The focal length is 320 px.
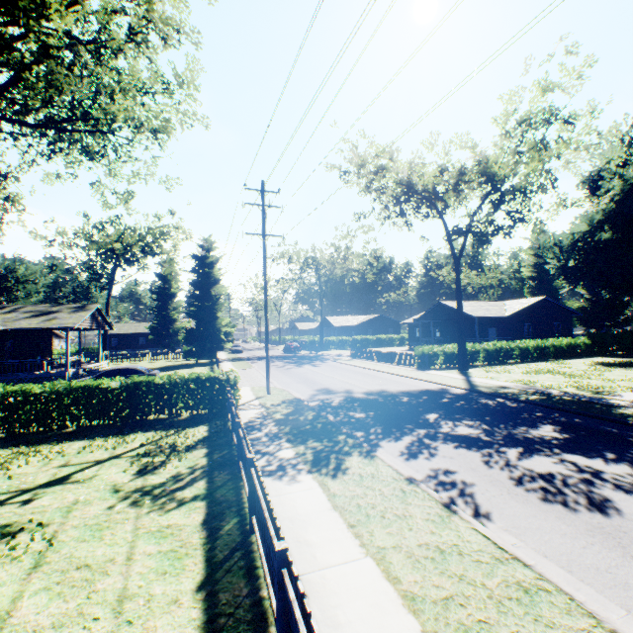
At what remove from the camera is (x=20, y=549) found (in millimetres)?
5238

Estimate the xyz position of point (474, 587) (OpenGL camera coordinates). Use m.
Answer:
(2.02, -3.46, -4.05)

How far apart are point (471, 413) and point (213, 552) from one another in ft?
35.1

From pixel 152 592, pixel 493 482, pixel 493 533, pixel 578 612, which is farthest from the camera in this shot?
pixel 493 482

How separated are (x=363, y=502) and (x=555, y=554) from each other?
300 cm

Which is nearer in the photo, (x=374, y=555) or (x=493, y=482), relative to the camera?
(x=374, y=555)

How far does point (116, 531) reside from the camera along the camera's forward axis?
5.64m

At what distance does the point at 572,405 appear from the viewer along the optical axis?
12.9 m

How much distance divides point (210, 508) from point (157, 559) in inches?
55.9

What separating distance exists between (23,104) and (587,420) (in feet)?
89.7

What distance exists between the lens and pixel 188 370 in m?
31.8

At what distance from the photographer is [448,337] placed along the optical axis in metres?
46.1

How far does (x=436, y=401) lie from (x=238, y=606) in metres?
12.7

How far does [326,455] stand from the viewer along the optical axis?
8500mm

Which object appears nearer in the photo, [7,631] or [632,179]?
[7,631]

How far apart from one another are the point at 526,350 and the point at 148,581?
33377 mm

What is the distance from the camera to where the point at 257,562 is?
15.6 ft

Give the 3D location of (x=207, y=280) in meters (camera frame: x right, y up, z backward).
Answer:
(-13.65, 4.51, -39.53)

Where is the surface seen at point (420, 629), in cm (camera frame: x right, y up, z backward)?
(116, -347, -351)

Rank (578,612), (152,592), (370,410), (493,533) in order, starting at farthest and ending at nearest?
(370,410) → (493,533) → (152,592) → (578,612)

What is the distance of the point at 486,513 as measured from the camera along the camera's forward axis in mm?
5812

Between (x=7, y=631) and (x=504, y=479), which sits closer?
(x=7, y=631)

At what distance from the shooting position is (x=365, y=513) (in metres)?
5.74
